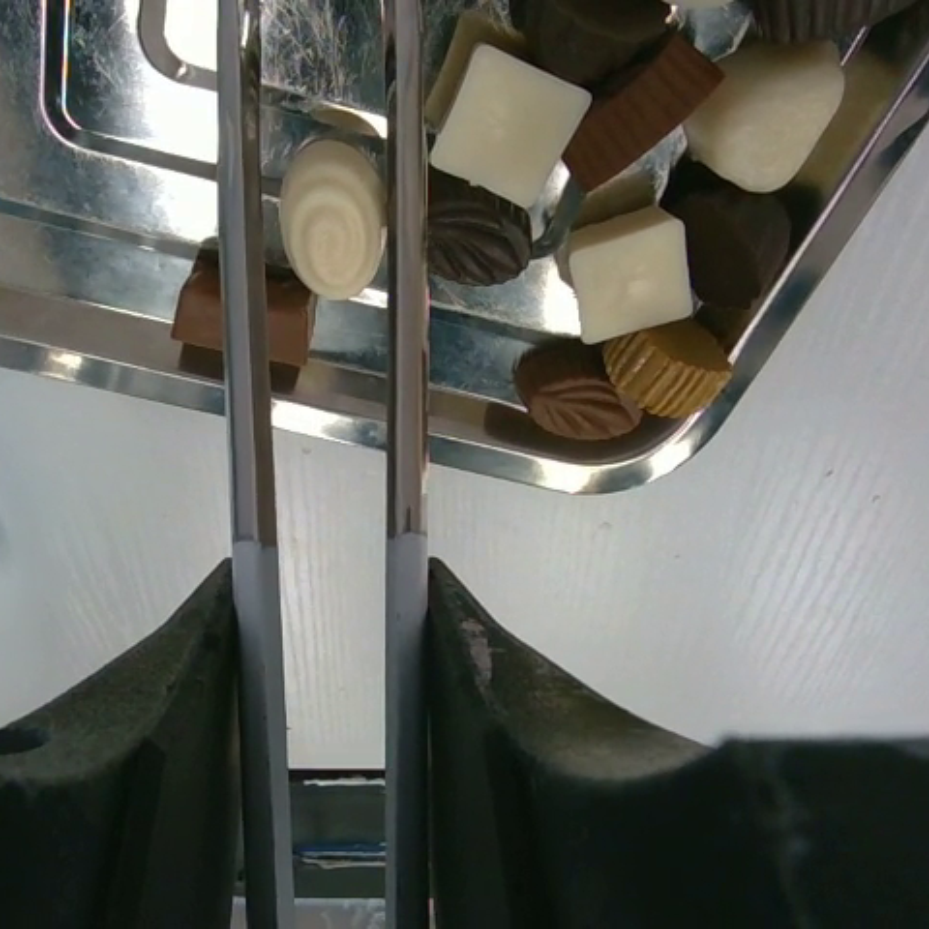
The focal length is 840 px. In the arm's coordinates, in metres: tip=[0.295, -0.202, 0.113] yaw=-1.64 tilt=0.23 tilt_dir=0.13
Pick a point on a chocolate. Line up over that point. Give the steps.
Chocolate: at (579, 407)
Going straight down, the gripper lands at: (352, 308)
Offset right in the picture ≈ 0.063 m
Offset up in the picture ≈ -0.021 m
Picture right, in the arm's axes = (cos(yaw), sin(yaw)) = (cos(-1.64), sin(-1.64)) = (-0.069, -0.998)
Picture up, in the arm's axes = (-sin(yaw), cos(yaw)) = (0.998, -0.069)
Move = offset right * picture right + offset up * picture up = 0.063 * (-0.069, -0.998) + (-0.021) * (0.998, -0.069) = (-0.025, -0.061) m
New position = tip + move = (0.295, -0.202) + (-0.025, -0.061) = (0.270, -0.263) m
Distance to move = sqrt((-0.025)^2 + (-0.061)^2) = 0.066 m
Lined up before moving (within 0.02 m)? 0.066 >= 0.02, so no
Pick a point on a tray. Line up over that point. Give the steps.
Tray: at (2, 223)
Going straight down, the gripper lands at: (352, 308)
Offset right in the picture ≈ -0.092 m
Offset up in the picture ≈ 0.024 m
Picture right, in the arm's axes = (cos(yaw), sin(yaw)) = (cos(-1.64), sin(-1.64)) = (-0.069, -0.998)
Picture up, in the arm's axes = (-sin(yaw), cos(yaw)) = (0.998, -0.069)
Move = offset right * picture right + offset up * picture up = -0.092 * (-0.069, -0.998) + 0.024 * (0.998, -0.069) = (0.030, 0.090) m
New position = tip + move = (0.295, -0.202) + (0.030, 0.090) = (0.325, -0.112) m
Distance to move = sqrt(0.030^2 + 0.090^2) = 0.095 m
Lined up before moving (within 0.02 m)? 0.095 >= 0.02, so no
